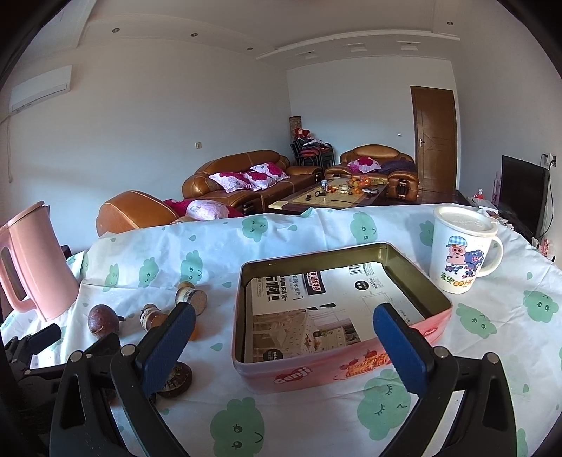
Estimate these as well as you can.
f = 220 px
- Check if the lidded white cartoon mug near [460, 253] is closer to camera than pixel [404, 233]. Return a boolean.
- true
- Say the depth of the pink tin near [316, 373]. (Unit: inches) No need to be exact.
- 6 in, roughly.
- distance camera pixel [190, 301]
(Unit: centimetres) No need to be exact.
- The camera is 23 cm from pixel [190, 301].
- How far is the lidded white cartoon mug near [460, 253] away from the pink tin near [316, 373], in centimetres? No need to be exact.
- It comes to 21 cm.
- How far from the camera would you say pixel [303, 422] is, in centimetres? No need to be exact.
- 12 cm, roughly.
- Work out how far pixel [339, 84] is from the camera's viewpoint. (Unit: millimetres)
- The depth is 3399 mm.
